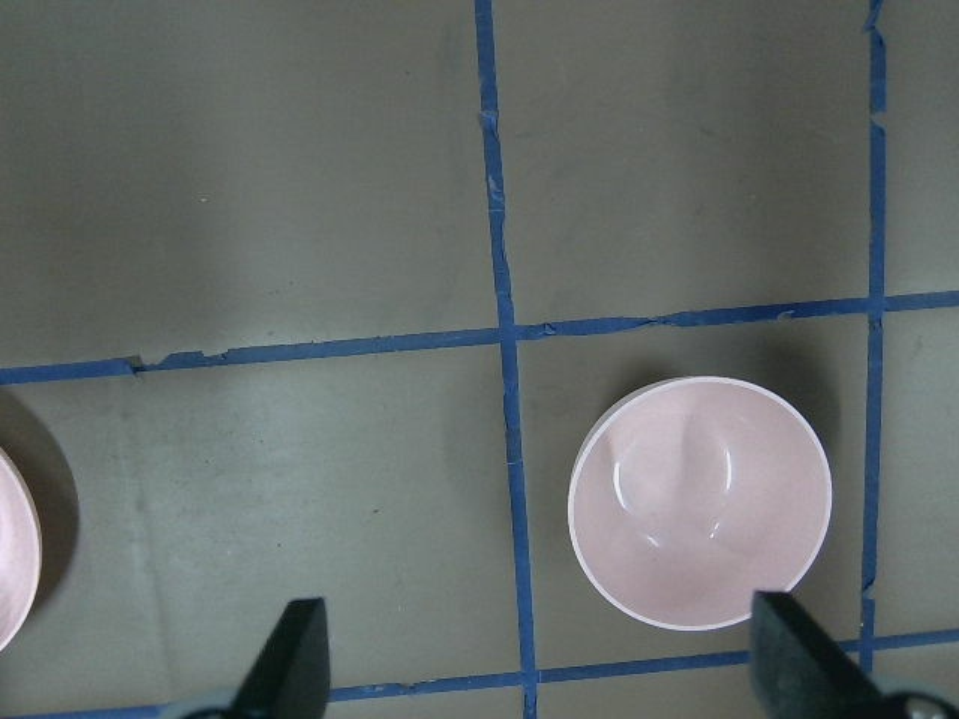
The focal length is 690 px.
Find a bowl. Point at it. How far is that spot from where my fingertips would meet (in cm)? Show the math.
Where the fingertips would meet: pixel (535, 615), depth ≈ 16.0 cm
Bowl: pixel (700, 487), depth ≈ 45.3 cm
Ahead = object depth - fingertip depth = 45.3 - 16.0 = 29.3 cm
Right of the fingertips ≈ 12.8 cm
Down from the fingertips ≈ 2.7 cm
Straight-line distance = √(ahead² + right² + down²) = √(29.3² + 12.8² + 2.7²) = 32.1 cm
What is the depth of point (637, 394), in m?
0.406
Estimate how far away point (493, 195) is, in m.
0.417
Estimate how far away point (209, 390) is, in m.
0.429
